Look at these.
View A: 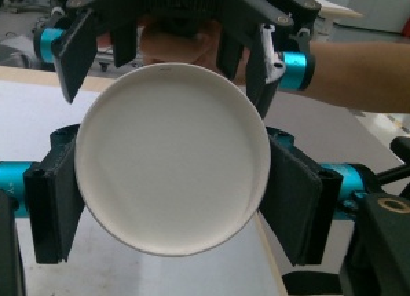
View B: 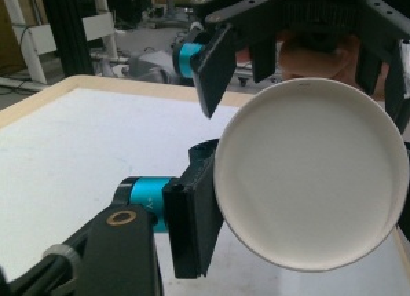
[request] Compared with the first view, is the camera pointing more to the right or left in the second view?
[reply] left
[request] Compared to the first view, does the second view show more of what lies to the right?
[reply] no
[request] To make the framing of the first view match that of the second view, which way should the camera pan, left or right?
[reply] left
